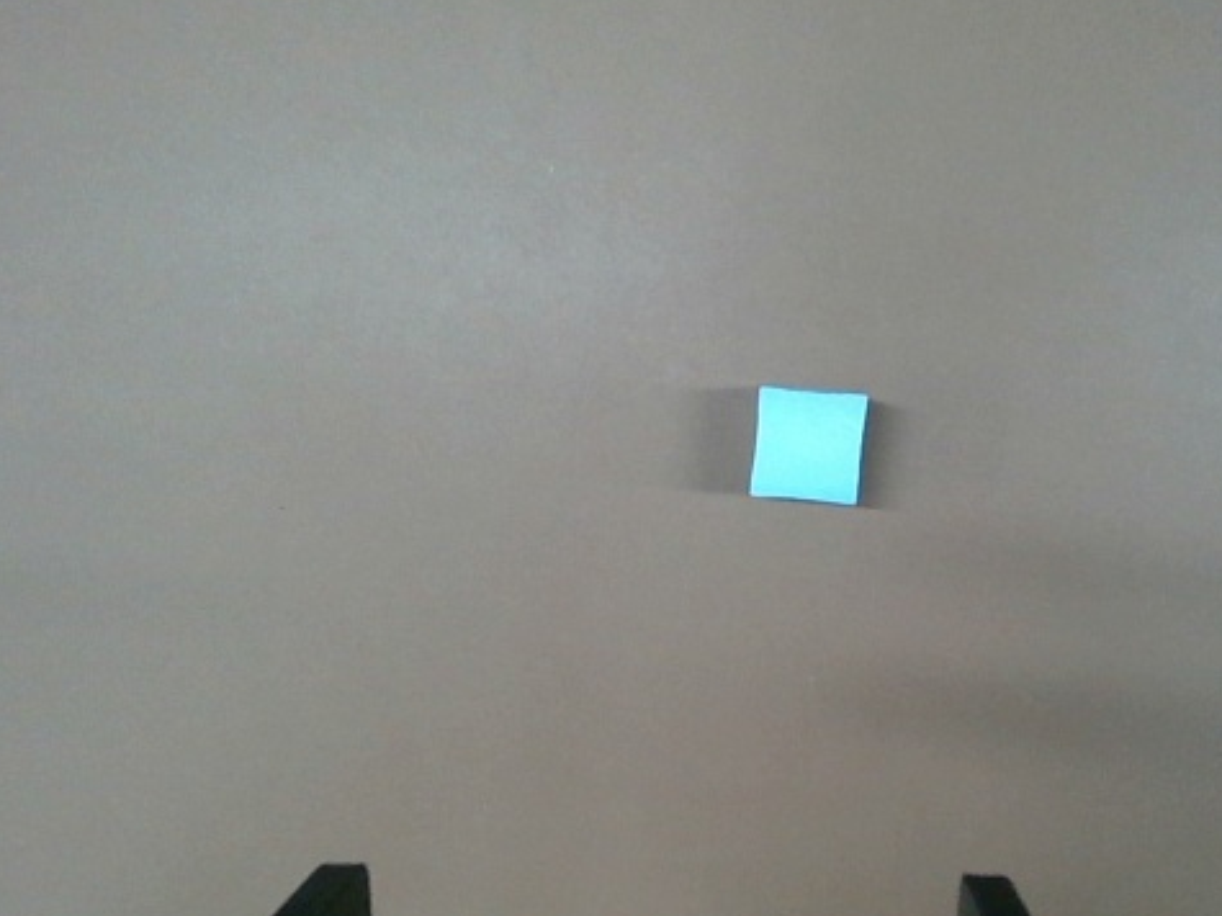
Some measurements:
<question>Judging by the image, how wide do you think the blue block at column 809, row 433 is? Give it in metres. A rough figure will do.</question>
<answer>approx. 0.06 metres</answer>
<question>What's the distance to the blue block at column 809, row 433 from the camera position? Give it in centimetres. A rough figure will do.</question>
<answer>approx. 55 centimetres</answer>
